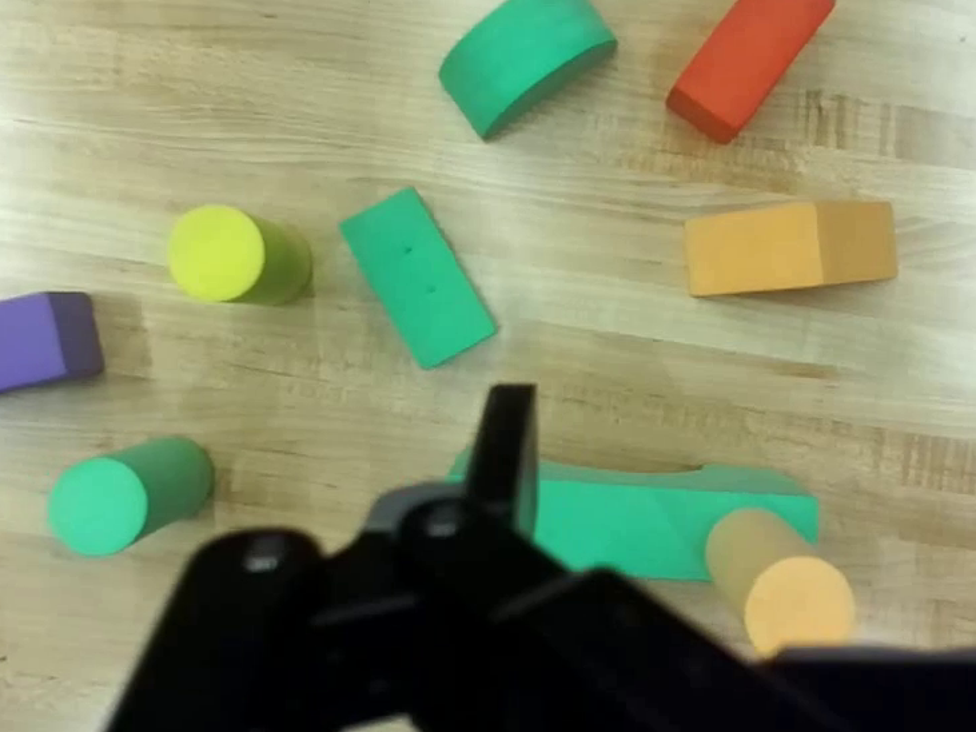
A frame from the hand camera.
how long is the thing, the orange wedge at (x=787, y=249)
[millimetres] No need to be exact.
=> 100 millimetres.
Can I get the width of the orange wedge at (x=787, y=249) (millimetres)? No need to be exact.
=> 38 millimetres.
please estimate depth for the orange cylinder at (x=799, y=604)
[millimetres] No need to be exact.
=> 320 millimetres.
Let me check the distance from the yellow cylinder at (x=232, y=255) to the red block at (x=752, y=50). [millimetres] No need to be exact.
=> 235 millimetres.
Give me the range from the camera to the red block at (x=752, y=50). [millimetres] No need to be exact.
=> 432 millimetres.
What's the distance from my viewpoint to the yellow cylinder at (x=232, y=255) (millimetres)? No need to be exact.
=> 385 millimetres.
